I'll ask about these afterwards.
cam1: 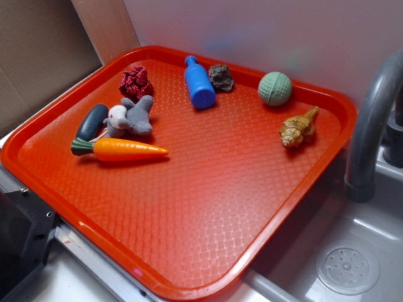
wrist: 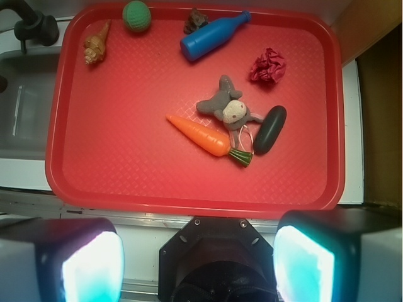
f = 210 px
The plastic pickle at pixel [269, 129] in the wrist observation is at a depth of 27.3 centimeters.
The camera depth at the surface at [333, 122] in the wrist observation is 28.0 centimeters.
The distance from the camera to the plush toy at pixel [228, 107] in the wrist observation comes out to 25.9 centimeters.
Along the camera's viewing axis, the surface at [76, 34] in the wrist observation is 30.5 centimeters out.
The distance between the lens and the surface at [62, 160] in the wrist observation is 29.3 centimeters.
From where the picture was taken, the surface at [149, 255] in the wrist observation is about 27.9 centimeters away.
